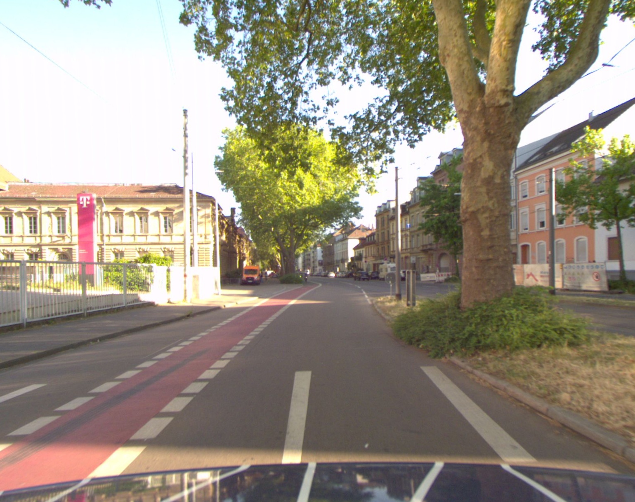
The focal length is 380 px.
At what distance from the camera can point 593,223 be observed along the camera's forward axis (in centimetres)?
2666

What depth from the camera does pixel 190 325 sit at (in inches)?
517

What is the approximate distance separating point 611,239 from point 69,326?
116ft

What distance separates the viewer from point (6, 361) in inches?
293

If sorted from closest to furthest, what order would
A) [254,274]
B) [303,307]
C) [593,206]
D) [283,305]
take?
[303,307] < [283,305] < [593,206] < [254,274]

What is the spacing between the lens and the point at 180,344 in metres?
9.40

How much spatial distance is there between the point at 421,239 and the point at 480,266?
5943 cm

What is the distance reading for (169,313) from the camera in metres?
15.6

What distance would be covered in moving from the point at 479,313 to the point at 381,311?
7.23 m

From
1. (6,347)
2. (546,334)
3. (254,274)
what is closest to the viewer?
(546,334)

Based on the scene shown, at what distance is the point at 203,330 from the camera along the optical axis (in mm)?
11921

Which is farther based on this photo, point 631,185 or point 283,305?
point 631,185

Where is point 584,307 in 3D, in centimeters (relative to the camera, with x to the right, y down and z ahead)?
(1092, 235, 1546)

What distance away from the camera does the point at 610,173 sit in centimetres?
2256

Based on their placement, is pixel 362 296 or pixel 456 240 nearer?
pixel 362 296

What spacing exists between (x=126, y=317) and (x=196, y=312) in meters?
3.04

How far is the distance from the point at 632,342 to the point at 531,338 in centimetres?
428

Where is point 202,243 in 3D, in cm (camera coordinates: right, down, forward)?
(-1339, -77, 4359)

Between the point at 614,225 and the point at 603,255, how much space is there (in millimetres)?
2451

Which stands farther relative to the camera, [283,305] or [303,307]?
[283,305]

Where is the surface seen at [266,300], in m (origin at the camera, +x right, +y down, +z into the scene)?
(-3.26, 3.14, 23.33)

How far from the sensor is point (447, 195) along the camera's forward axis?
1634 inches

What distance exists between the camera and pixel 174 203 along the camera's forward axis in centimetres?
4342
